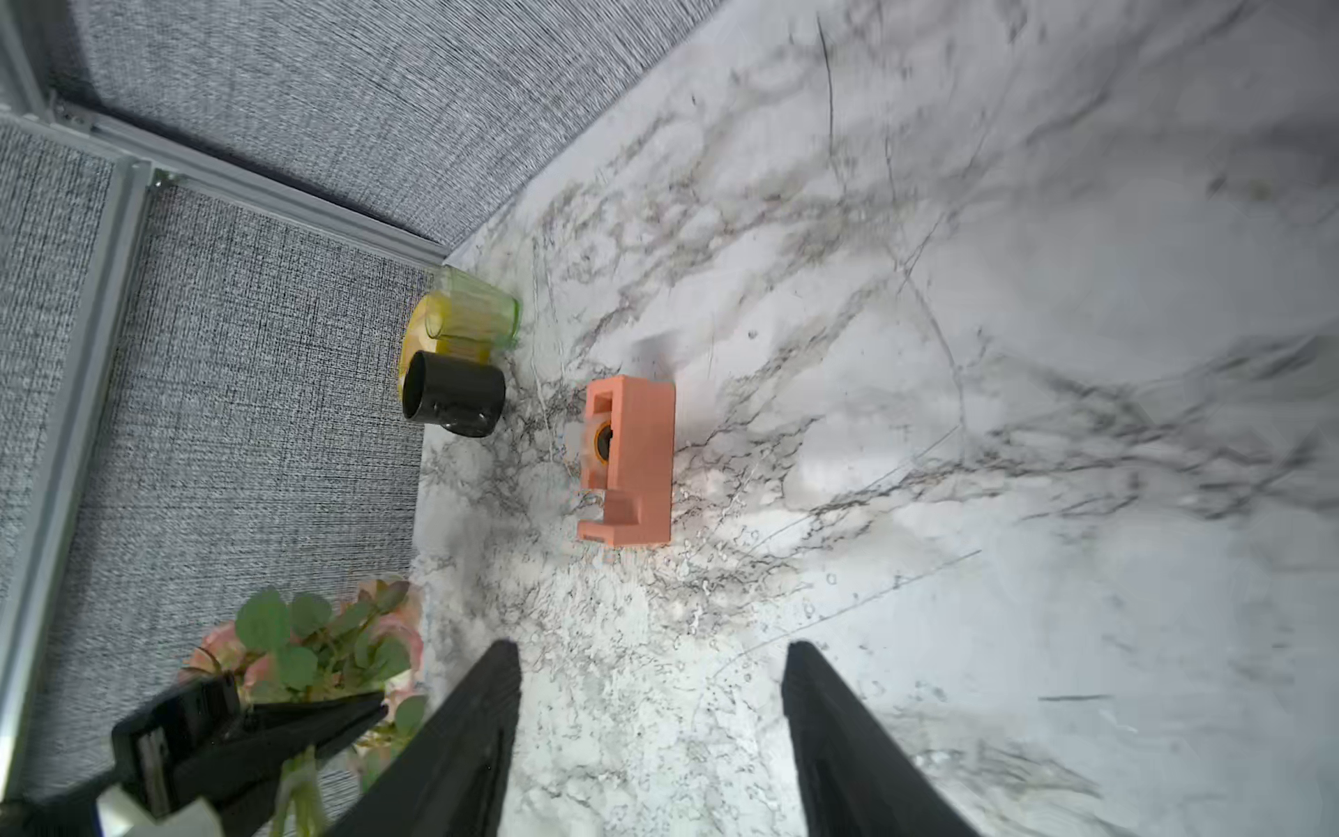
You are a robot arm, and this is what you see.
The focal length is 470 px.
Measured along its longest side, the dark cup seen at (453, 396) is about thirteen centimetres.
Side to side, the width of the orange dispenser seen at (630, 405) is about seven centimetres.
